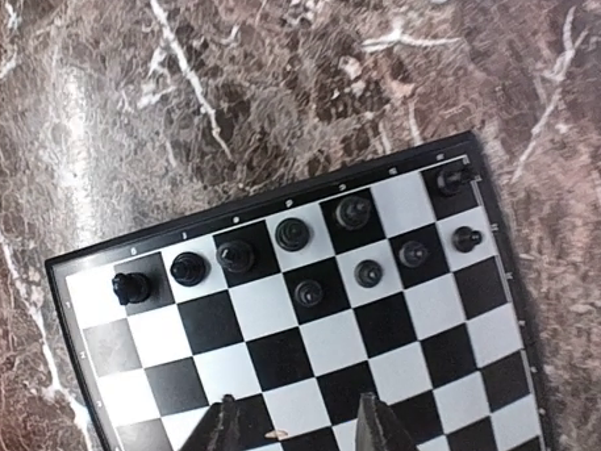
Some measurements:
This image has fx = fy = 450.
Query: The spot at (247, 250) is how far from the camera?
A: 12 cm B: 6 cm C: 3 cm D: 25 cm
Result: D
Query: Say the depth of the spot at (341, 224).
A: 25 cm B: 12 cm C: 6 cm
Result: A
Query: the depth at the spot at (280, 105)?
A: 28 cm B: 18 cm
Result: A
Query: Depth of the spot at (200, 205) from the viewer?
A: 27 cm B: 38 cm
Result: A
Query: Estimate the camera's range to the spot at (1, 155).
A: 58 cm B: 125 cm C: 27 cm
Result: C
